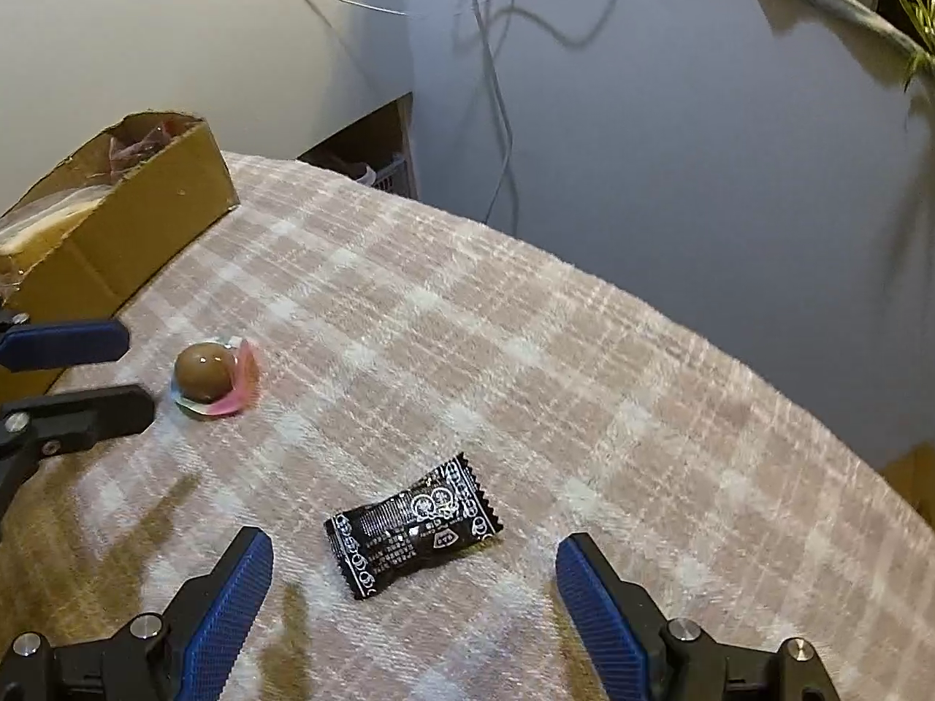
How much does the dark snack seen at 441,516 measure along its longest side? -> 1.9 inches.
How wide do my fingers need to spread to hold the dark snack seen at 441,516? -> 1.0 inches.
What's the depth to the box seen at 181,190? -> 8.1 inches.
